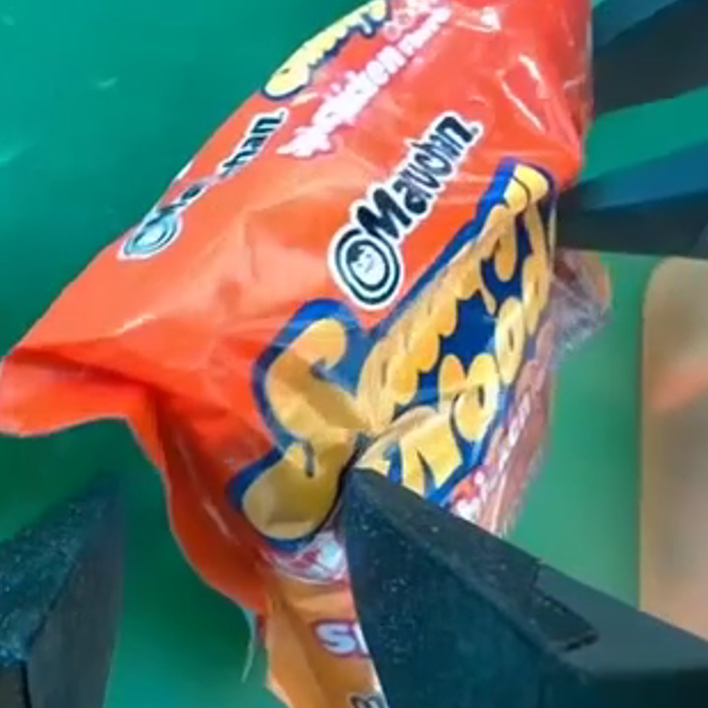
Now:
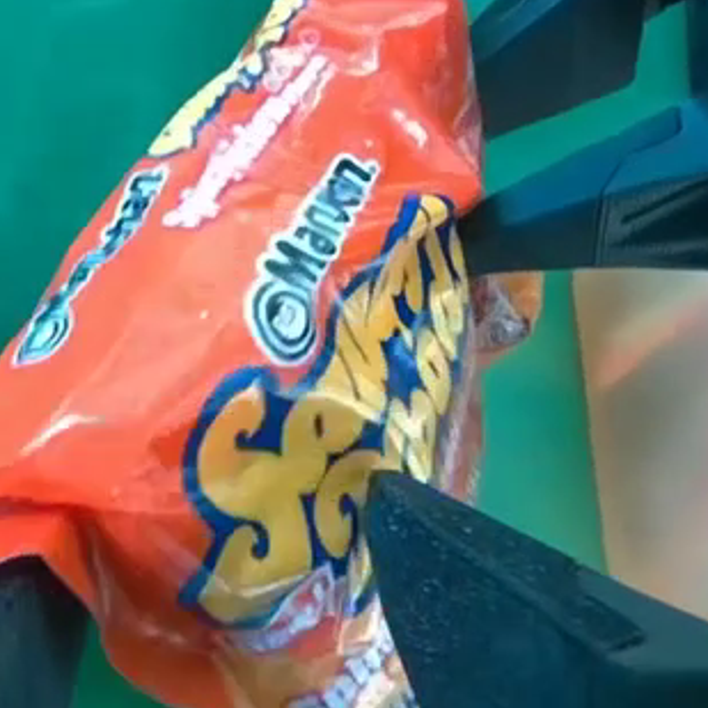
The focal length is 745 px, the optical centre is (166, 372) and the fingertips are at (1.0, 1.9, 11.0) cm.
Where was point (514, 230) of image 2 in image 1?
[618, 211]
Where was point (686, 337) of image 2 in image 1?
out of view
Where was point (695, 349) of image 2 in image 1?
out of view
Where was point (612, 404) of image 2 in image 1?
[667, 428]
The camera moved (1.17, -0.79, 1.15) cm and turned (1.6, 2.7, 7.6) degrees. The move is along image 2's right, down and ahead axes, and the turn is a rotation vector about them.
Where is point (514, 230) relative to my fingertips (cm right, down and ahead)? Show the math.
Match in image 1: (618, 211)
Lens distortion: too large to triangulate
Depth by eye ≈ 14.4 cm
Right of the camera = (x - centre x) * depth / focal length = (514 - 166) * 14.4 / 745 = 6.7 cm
Down from the camera = (y - centre y) * depth / focal length = (230 - 372) * 14.4 / 745 = -2.7 cm
From the fingertips = (right, down, depth) - fingertips = (6.7, -2.7, 14.4) - (1.0, 1.9, 11.0) = (5.7, -4.6, 3.4) cm
Between the fingers? no
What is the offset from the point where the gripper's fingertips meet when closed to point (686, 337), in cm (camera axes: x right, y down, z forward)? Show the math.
Match in image 1: out of view, so can't triangulate
Depth by eye ≈ 26.2 cm
Right of the camera ≈ 18.5 cm
Down from the camera ≈ -1.2 cm
From the fingertips = (right, down, depth) - fingertips = (18.5, -1.2, 26.2) - (1.0, 1.9, 11.0) = (17.5, -3.1, 15.2) cm
Between the fingers? no
